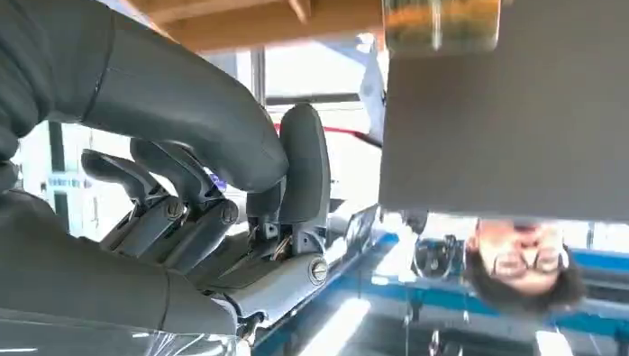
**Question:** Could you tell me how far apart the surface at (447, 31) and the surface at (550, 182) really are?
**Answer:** about 10.1 cm

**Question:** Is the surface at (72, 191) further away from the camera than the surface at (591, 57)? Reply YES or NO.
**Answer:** YES

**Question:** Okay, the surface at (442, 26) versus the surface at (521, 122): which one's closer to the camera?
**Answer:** the surface at (442, 26)

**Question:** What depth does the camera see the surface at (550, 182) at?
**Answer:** about 22.0 cm

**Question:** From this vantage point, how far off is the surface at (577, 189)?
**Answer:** about 21.5 cm

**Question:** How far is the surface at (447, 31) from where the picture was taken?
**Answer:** about 19.4 cm

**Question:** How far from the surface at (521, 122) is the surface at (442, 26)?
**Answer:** about 8.0 cm

